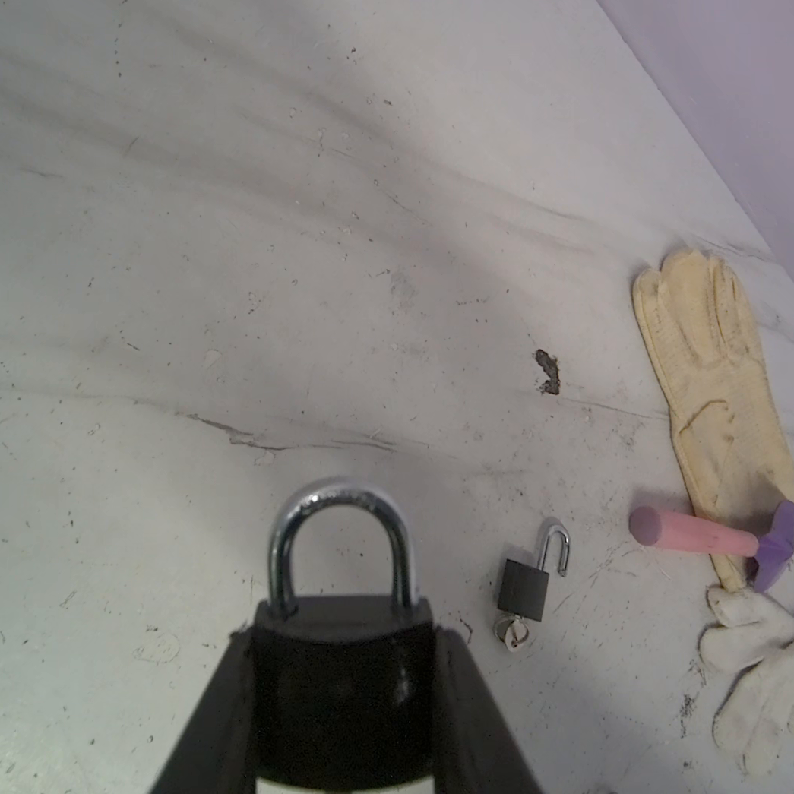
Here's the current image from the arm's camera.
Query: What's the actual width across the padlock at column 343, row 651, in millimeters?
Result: Close to 31 mm.
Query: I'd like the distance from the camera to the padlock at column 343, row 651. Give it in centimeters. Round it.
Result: Somewhere near 8 cm.
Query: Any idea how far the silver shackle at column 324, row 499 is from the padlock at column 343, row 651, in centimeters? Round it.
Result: My estimate is 2 cm.
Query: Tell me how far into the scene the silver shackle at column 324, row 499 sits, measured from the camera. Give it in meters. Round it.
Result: 0.09 m.
